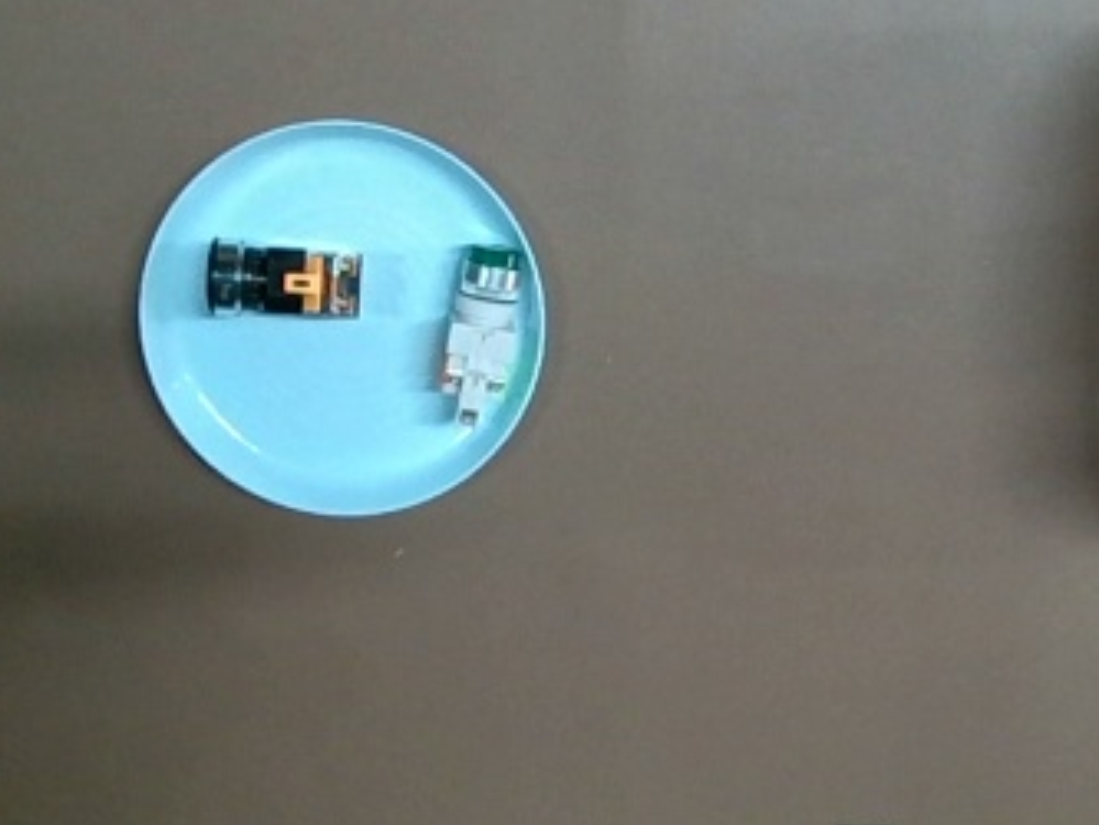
width check, the light blue plate near x=325, y=414 vs 30 cm: is it wider
True or false? false
